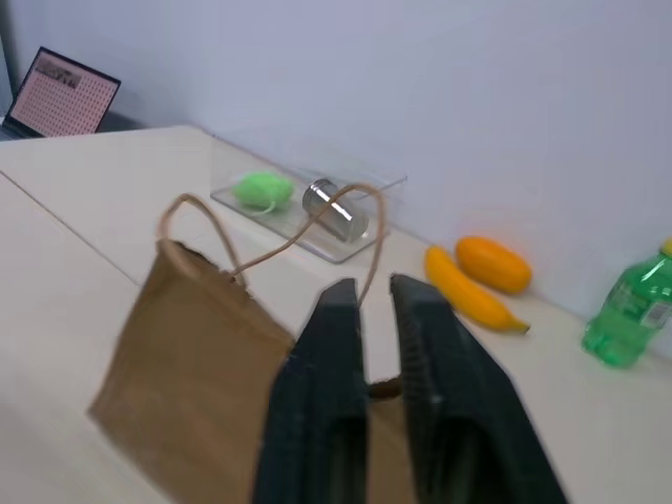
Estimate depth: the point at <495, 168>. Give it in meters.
0.579 m

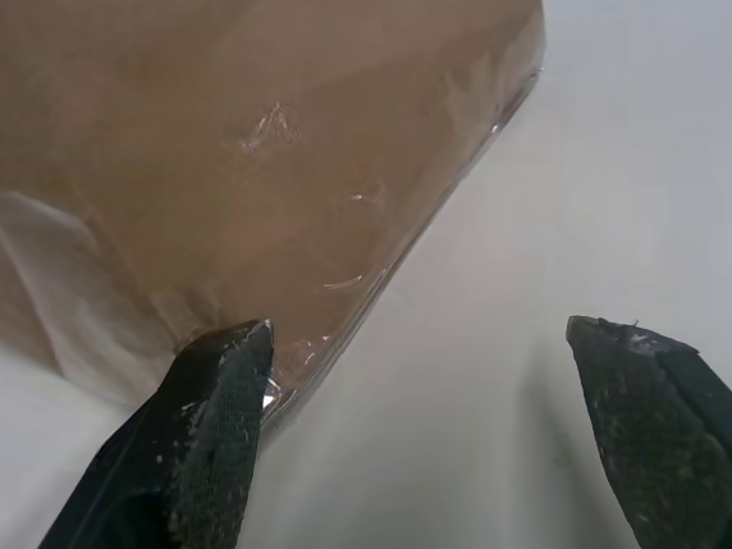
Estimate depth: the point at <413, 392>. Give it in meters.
0.117 m

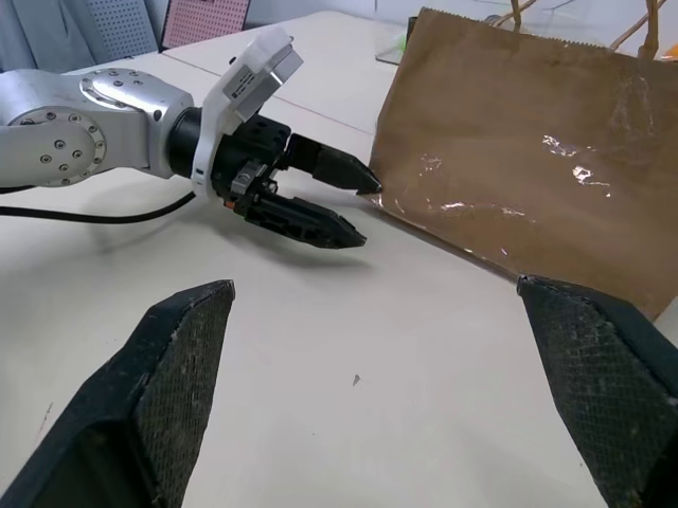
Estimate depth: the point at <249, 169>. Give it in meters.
0.253 m

